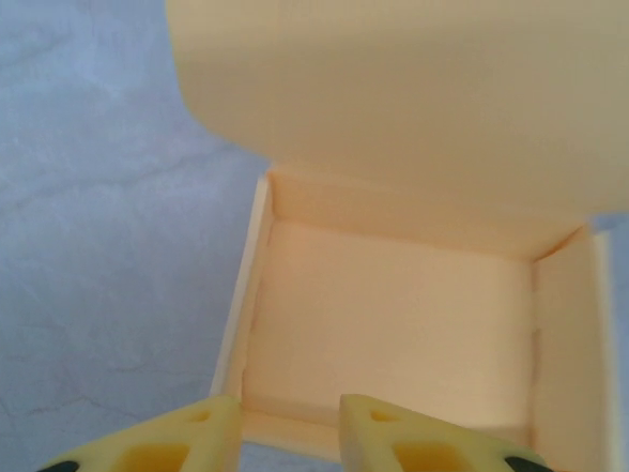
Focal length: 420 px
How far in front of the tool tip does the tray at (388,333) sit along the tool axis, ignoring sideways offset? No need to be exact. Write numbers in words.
ten centimetres
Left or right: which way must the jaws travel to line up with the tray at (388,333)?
right
